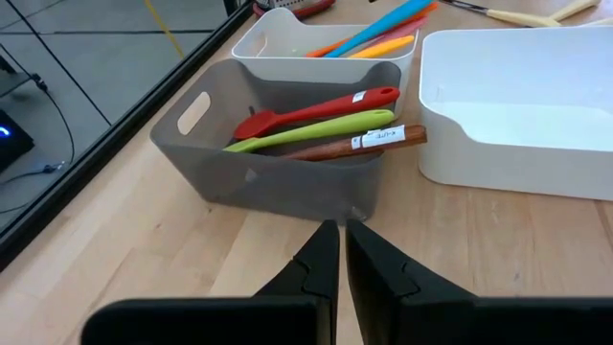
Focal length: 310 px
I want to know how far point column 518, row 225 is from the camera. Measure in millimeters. 240 mm
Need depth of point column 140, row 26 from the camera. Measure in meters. 3.401 m
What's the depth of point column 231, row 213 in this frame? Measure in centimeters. 29.0 cm
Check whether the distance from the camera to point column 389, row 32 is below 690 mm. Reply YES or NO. YES
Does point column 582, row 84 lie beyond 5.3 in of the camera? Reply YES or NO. YES
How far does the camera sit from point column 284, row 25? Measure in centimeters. 41.9 cm
